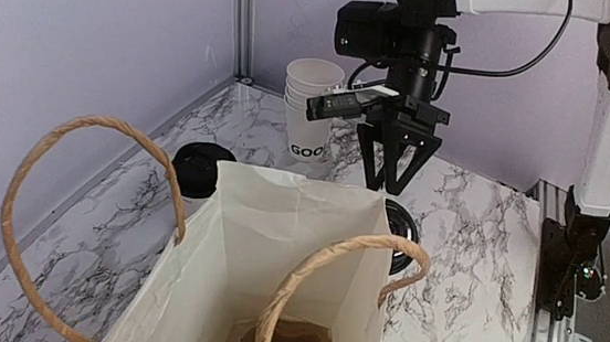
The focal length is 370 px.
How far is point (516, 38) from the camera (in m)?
0.56
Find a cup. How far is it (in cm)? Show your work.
Position in the image: (308, 136)
Edges: (286, 130), (329, 130)
Span in the image = 329 - 286 = 43 px
True span ≈ 7.1 cm
Distance = focal length × true span / span in the image = 370 × 7.1 / 43 = 61.1 cm
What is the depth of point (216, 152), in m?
0.46
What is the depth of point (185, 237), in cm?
20.8
